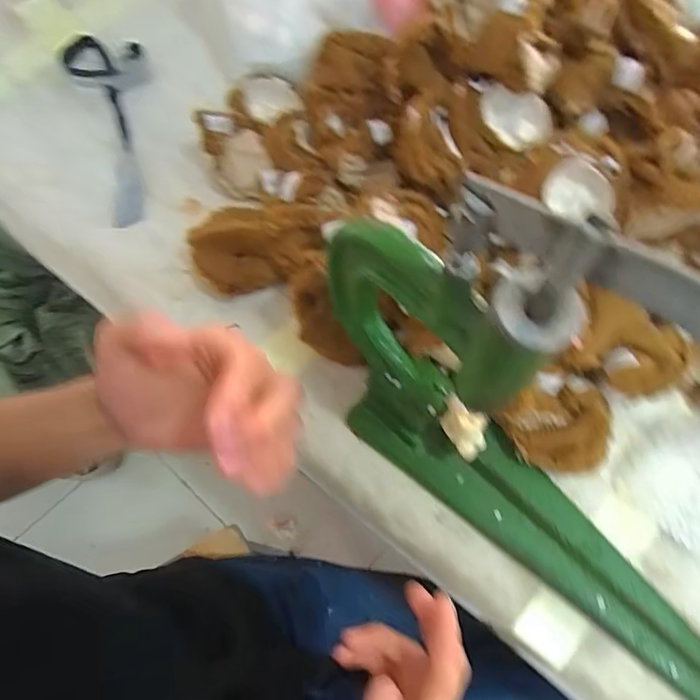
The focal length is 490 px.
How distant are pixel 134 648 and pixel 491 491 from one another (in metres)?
0.30

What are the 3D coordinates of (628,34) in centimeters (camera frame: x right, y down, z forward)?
(22.3, -24.3, 41.6)

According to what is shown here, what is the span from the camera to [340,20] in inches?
20.39

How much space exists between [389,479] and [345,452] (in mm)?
43

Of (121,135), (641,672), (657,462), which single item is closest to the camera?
(641,672)

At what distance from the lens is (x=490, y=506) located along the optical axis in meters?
0.36

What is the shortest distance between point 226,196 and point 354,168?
5.35 inches

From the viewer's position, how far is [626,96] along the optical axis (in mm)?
406

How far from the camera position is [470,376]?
0.864 feet

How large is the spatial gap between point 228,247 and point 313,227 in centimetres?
7.5

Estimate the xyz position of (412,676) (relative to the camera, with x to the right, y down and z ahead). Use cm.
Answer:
(4.0, 20.8, 28.4)

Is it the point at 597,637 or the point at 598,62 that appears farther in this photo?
the point at 598,62

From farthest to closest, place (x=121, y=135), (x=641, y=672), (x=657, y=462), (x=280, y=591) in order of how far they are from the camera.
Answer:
1. (x=121, y=135)
2. (x=280, y=591)
3. (x=657, y=462)
4. (x=641, y=672)

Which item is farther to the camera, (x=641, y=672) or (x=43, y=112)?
(x=43, y=112)

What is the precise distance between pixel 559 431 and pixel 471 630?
32.0 centimetres

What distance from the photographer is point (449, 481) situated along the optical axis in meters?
0.37

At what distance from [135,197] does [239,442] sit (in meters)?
0.37

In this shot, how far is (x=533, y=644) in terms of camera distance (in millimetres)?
328

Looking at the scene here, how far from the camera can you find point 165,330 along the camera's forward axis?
10.06 inches

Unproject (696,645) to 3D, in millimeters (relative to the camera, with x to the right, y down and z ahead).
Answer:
(250, 213, 308)

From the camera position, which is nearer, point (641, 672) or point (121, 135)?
point (641, 672)

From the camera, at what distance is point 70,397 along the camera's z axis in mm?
333

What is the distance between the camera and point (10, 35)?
617 millimetres
